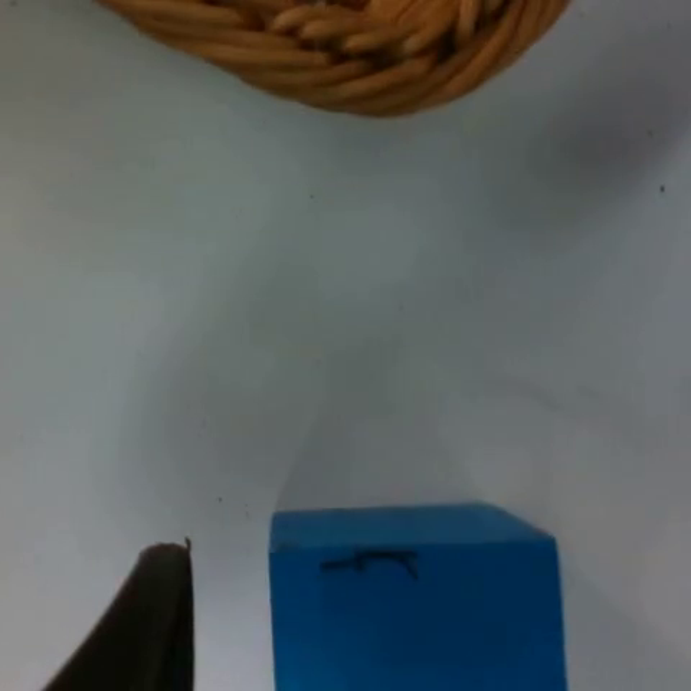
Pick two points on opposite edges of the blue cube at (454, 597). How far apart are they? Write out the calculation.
Real span ~ 4.9 cm
Edges: (271, 597), (560, 597)
Span in pixels = 560 - 271 = 289 px
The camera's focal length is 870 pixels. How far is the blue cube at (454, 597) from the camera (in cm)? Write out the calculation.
Distance from the camera = focal length * real span / span in pixels = 870 * 4.9 / 289 = 14.8 cm
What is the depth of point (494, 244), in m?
0.20
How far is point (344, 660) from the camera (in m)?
0.15
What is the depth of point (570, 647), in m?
0.20
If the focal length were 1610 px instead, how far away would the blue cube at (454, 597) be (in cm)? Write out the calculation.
Distance from the camera = focal length * real span / span in pixels = 1610 * 4.9 / 289 = 27.3 cm
